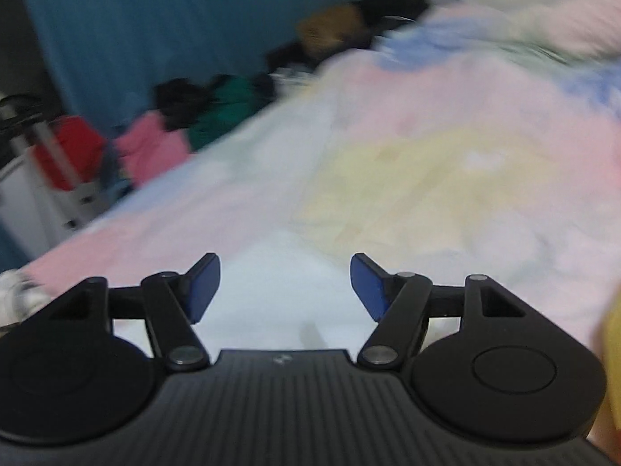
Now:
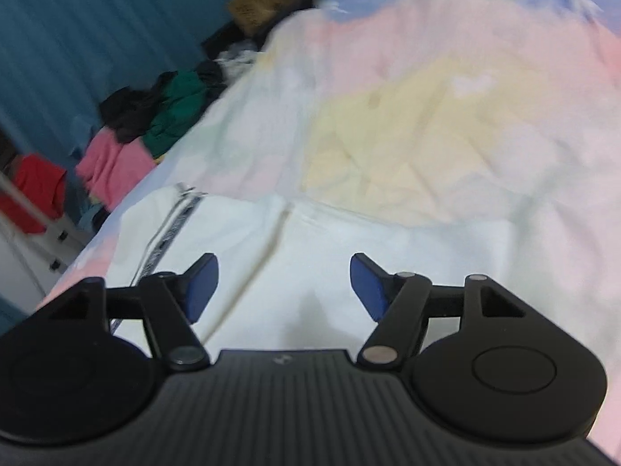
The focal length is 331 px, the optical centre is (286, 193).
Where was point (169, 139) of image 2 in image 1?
[208, 139]
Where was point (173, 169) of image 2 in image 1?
[196, 170]
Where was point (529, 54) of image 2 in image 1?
[549, 142]
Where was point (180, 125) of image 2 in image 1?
[223, 128]
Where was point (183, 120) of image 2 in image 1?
[227, 125]
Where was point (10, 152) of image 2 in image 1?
[58, 109]
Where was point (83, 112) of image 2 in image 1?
[137, 91]
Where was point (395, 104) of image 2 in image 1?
[405, 163]
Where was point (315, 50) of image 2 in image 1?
[354, 93]
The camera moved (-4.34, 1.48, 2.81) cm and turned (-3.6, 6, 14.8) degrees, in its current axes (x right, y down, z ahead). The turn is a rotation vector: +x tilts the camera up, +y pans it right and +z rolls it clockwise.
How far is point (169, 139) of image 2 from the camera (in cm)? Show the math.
Same point in image 1: (208, 139)
Lens distortion: too large to triangulate
Depth ≈ 119.9 cm
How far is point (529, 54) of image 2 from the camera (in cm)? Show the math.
Same point in image 1: (549, 142)
Lens distortion: too large to triangulate
Depth ≈ 29.9 cm
